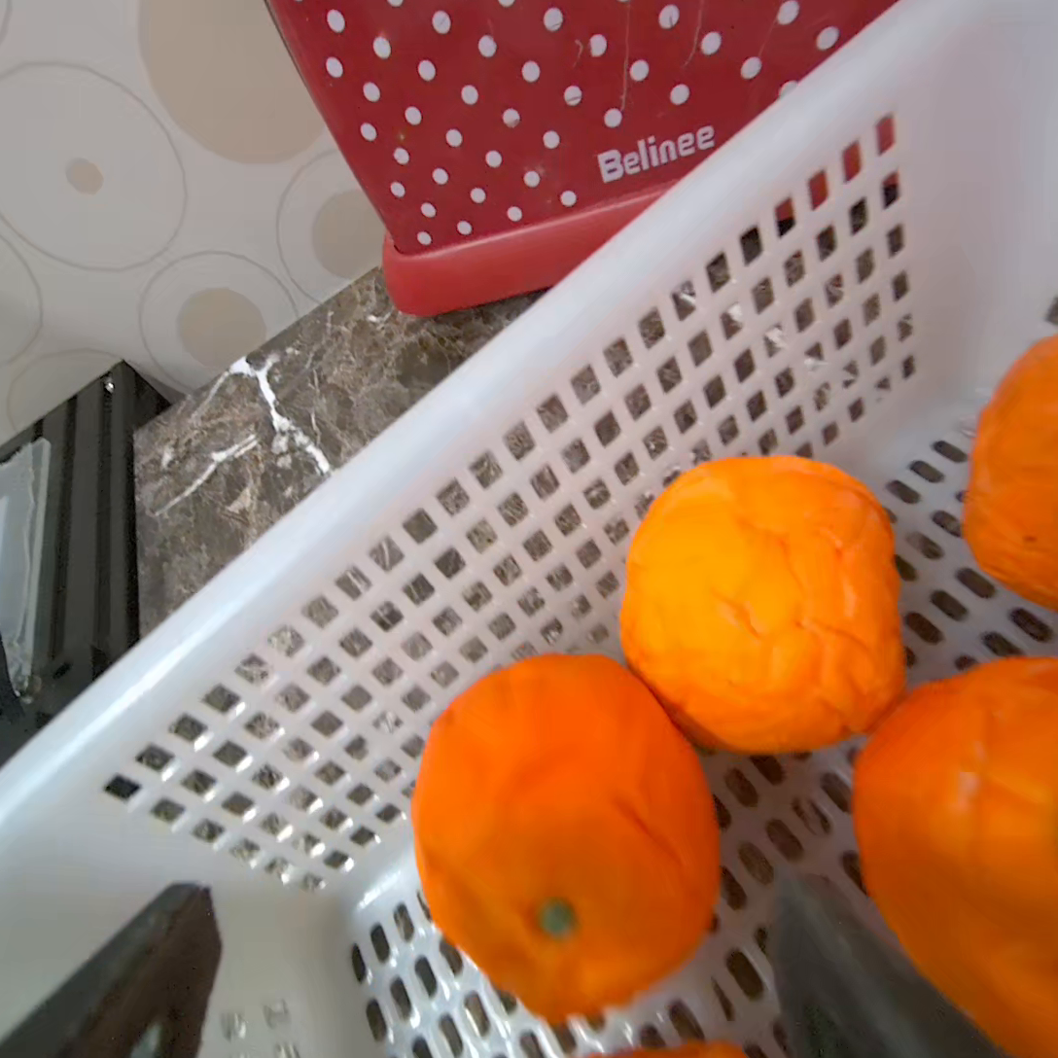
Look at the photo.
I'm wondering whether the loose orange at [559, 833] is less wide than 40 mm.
no
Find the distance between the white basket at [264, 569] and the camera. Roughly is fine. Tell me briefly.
The white basket at [264, 569] sits 0.15 m from the camera.
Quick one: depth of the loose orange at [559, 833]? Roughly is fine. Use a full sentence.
The estimated depth of the loose orange at [559, 833] from the camera is 0.12 m.
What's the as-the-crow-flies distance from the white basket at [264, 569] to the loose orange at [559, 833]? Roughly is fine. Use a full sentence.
The estimated distance from the loose orange at [559, 833] to the white basket at [264, 569] is 0.08 m.
